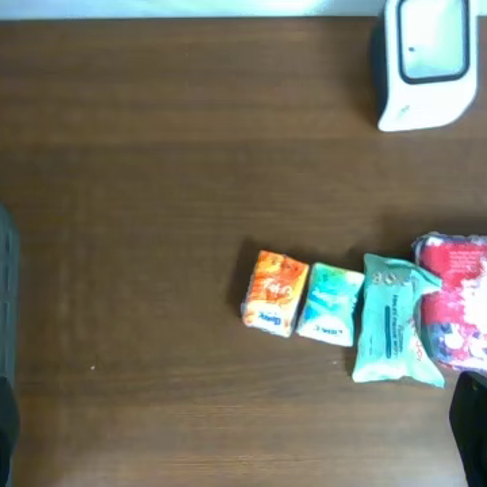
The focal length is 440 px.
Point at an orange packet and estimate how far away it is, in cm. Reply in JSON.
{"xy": [271, 303], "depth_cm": 42.6}
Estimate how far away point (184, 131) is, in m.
0.485
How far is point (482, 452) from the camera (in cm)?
8.2
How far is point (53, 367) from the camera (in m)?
0.445
